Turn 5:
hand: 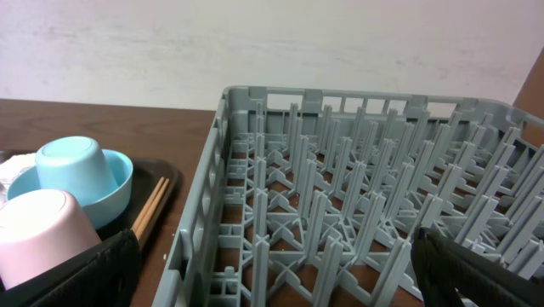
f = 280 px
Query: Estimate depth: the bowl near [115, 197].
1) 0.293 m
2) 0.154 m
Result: 1
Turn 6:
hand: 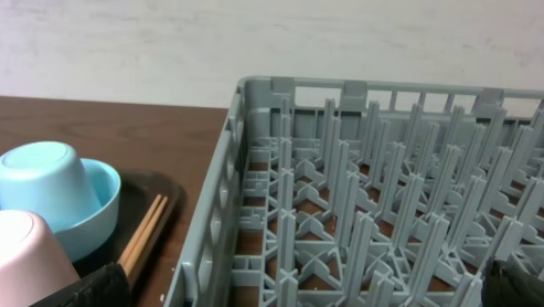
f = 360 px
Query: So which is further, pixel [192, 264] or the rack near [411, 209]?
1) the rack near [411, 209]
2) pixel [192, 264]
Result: 1
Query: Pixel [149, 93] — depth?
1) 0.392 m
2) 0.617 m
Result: 2
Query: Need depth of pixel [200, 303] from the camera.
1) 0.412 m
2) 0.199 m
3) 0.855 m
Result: 2
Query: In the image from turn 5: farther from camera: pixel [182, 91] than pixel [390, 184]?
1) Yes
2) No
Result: 1
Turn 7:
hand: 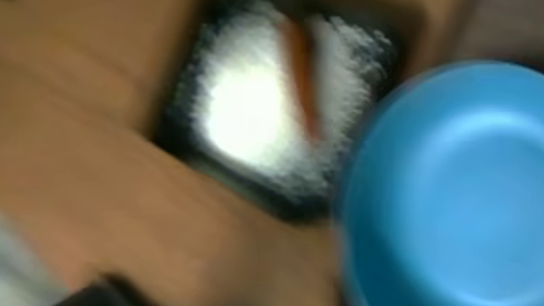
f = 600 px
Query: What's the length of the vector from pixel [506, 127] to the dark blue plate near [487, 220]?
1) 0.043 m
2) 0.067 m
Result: 2
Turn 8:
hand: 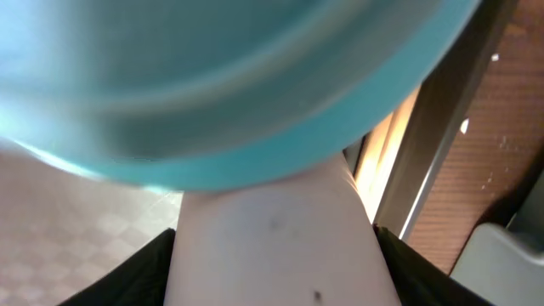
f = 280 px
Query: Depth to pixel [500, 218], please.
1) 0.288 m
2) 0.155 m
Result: 2
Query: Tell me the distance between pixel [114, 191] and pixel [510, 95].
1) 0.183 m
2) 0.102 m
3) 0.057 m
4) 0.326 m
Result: 1
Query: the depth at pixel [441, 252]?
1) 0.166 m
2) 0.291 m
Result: 1
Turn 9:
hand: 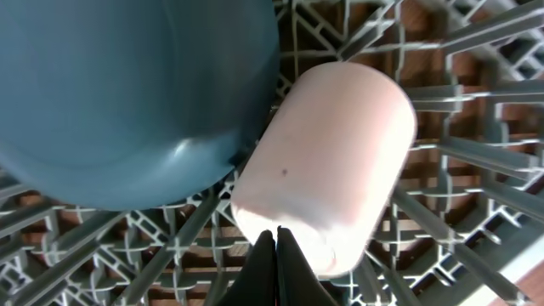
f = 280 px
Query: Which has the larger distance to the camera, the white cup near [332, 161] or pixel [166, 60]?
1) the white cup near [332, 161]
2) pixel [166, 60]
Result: 2
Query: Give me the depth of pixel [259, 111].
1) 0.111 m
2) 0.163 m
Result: 2
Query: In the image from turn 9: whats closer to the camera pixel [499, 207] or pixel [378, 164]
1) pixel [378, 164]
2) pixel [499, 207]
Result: 1
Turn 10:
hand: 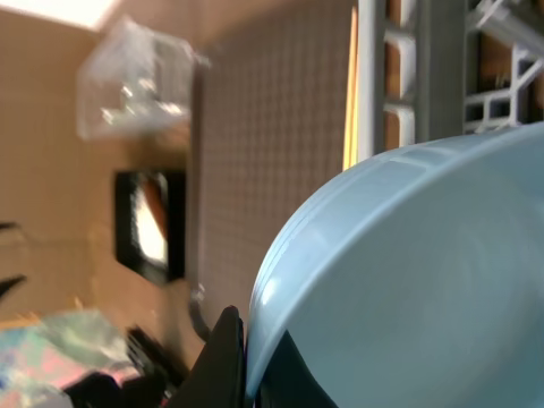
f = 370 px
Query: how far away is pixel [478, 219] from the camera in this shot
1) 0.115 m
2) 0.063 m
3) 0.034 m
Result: 1
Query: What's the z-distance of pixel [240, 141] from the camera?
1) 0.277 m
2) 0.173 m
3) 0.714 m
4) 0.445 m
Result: 4
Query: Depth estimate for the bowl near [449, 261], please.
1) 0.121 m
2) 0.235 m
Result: 1
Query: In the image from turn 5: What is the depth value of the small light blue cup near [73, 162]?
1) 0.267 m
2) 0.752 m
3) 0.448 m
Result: 1
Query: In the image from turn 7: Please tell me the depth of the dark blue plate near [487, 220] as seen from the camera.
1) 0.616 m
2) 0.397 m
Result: 2
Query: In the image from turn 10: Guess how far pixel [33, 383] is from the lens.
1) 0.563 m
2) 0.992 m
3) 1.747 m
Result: 2
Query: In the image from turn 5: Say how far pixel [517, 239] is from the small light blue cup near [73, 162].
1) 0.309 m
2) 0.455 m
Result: 2
